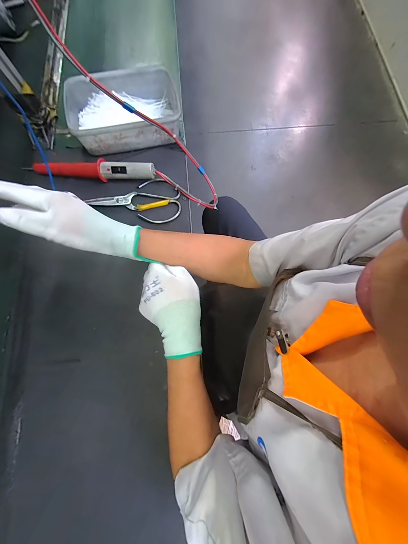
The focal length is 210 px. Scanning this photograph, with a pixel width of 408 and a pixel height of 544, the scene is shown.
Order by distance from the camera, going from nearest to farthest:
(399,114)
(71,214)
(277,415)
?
(277,415) < (71,214) < (399,114)

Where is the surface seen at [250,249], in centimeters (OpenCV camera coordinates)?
(7.5, -3.6, 33.2)

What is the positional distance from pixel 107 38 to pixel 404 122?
6.172ft

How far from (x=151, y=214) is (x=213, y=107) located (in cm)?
160.9

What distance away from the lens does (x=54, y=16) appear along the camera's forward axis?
581 millimetres

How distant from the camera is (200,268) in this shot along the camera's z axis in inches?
13.00

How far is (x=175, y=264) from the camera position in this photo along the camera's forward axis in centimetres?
32.2

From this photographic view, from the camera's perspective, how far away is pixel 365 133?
142.1 centimetres

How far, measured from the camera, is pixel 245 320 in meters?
0.45

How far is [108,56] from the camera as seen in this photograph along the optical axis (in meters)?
0.53

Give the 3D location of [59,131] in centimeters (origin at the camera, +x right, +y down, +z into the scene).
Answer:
(-33.6, -32.8, 48.0)

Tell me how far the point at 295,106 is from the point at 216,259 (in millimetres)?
1748

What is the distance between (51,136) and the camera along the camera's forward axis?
46.8 cm

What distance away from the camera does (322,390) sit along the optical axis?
0.532ft

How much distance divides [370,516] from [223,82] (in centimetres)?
207.4

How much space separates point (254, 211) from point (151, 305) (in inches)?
45.95

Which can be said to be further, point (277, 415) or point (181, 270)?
point (181, 270)

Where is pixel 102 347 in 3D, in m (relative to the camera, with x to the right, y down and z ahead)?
(-0.181, 0.134, 0.368)

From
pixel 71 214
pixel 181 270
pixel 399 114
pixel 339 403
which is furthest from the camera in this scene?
pixel 399 114

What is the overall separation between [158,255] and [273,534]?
0.953 ft

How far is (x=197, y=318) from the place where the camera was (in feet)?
0.96

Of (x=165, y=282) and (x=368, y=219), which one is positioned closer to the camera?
(x=368, y=219)

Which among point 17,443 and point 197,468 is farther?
point 17,443
